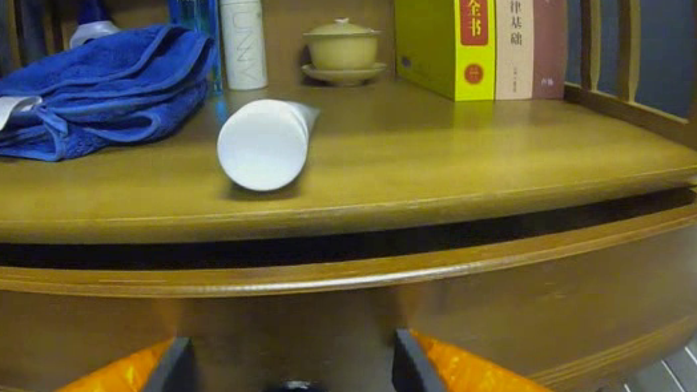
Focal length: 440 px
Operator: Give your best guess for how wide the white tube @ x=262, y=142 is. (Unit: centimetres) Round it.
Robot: 4
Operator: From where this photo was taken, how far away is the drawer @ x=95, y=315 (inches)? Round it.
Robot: 5
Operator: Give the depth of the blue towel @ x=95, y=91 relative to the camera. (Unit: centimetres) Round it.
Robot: 28
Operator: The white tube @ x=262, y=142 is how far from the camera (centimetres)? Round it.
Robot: 19
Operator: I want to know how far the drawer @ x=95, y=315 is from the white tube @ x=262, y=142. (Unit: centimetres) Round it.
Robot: 11
